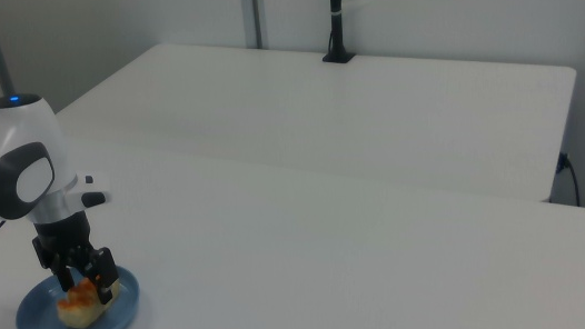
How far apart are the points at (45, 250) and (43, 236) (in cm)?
9.3
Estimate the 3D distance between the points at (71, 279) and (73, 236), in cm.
14.5
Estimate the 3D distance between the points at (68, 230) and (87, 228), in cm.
3.8
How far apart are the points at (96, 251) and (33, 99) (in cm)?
24.6
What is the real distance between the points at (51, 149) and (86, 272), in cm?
21.1
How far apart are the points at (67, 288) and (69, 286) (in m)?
0.005
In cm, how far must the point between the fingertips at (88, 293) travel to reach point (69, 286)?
4.0
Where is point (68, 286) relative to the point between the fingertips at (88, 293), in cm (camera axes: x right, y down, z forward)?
-3.6, -1.1, 1.5
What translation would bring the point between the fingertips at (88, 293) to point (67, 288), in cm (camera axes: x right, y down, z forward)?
-3.8, -0.7, 1.4
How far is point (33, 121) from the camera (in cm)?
88.5
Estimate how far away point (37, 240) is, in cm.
105.7
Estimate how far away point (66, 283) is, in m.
1.10
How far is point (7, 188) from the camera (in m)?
0.83
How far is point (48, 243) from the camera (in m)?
0.99
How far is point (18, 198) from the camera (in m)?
0.84
